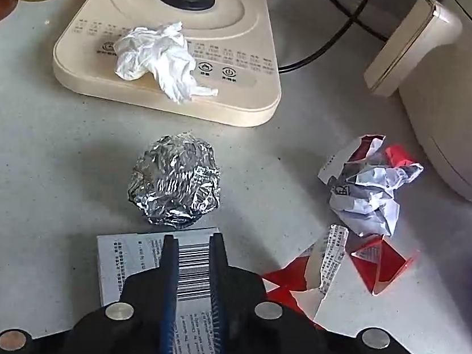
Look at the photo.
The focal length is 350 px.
- Looking at the shiny foil wrapper at <173, 184>, how wide is it? Use centimeters. Spell it out.
- Five centimetres.
- Identify whichever of the white tissue at <161, 53> and the shiny foil wrapper at <173, 184> lies farther from the camera.
- The white tissue.
